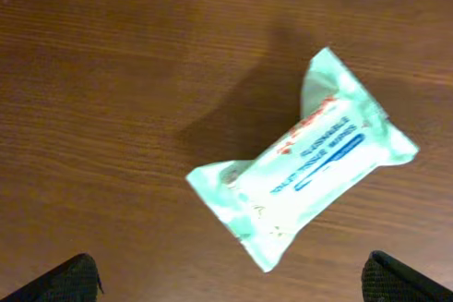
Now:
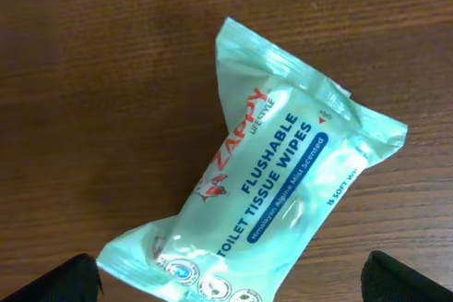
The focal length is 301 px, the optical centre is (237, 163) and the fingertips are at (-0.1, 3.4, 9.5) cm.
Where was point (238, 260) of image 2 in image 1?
[283, 200]
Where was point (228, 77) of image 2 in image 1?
[312, 83]
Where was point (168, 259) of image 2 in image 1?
[236, 186]
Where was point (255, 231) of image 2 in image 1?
[299, 184]
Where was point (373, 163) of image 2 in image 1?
[388, 163]
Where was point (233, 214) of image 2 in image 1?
[290, 169]
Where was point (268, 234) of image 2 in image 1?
[306, 188]
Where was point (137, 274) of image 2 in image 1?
[209, 193]
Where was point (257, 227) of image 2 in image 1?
[301, 181]
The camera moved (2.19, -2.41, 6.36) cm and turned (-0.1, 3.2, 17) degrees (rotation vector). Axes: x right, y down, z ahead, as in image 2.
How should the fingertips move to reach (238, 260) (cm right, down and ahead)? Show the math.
Same point in image 1: (283, 200)
Lens distortion: small
Without the rotation = (283, 200) rotated by (0.1, -3.2, -17) degrees = (275, 187)
Disparity in y = 187 - 260 = -73 px
Pixels from centre = 187 - 163 = 24 px
Depth = (focal length * move down - pixels from centre * move ahead) / disparity = (301 * (-2.41) - 24 * 6.36) / (-73) = (-725.41 - 152.64) / (-73) = -878.05 / (-73) = 12.0 cm
Right of the camera = (x - centre x) * depth / focal length = (238 - 237) * 12.0 / 301 = 0.0 cm
Down from the camera = (y - centre y) * depth / focal length = (260 - 163) * 12.0 / 301 = 3.9 cm
Offset = (right, down, depth) - fingertips = (0.0, 3.9, 12.0) - (-0.1, 3.4, 9.5) = (0.1, 0.5, 2.5) cm
Would the fingertips close on that exact spot? no
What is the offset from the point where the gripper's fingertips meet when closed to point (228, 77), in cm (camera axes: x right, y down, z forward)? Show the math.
Same point in image 1: (312, 83)
Lens distortion: small
Without the rotation = (312, 83) rotated by (0.1, -3.2, -17) degrees = (268, 67)
Disparity in x = 268 - 228 = 40 px
Pixels from centre = 268 - 237 = 31 px
Depth = (focal length * move right - pixels from centre * move ahead) / disparity = (301 * 2.19 - 31 * 6.36) / 40 = (659.19 - 197.16) / 40 = 462.03 / 40 = 11.6 cm
Right of the camera = (x - centre x) * depth / focal length = (228 - 237) * 11.6 / 301 = -0.3 cm
Down from the camera = (y - centre y) * depth / focal length = (77 - 163) * 11.6 / 301 = -3.3 cm
Offset = (right, down, depth) - fingertips = (-0.3, -3.3, 11.6) - (-0.1, 3.4, 9.5) = (-0.2, -6.7, 2.1) cm
Would the fingertips close on that exact spot? no
